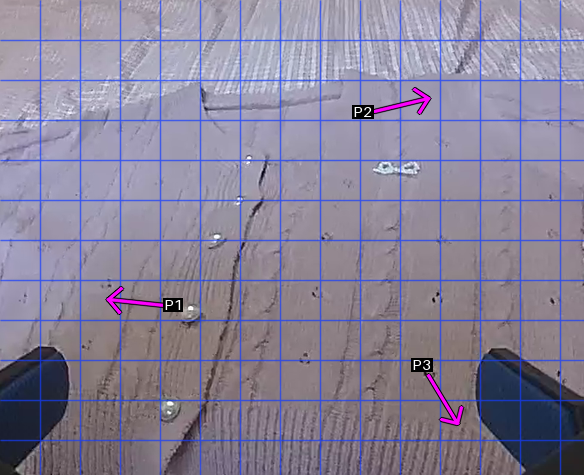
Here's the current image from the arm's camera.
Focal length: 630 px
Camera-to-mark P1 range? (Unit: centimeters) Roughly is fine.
Mark P1 sits about 40 cm away.
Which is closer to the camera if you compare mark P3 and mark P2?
Mark P3 is nearer.
